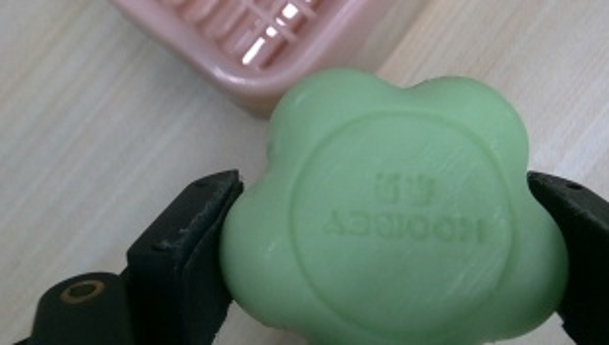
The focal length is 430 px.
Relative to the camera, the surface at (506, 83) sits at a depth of 5.9 in.
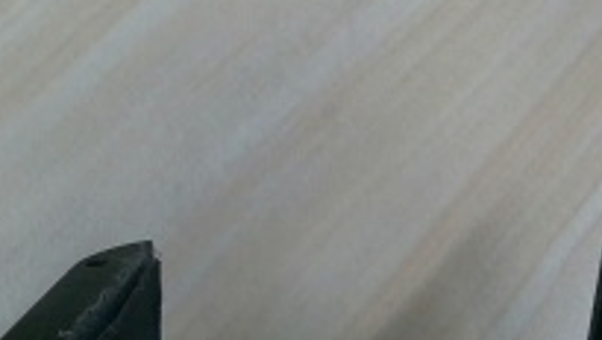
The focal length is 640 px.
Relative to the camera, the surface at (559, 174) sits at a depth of 5.4 in.
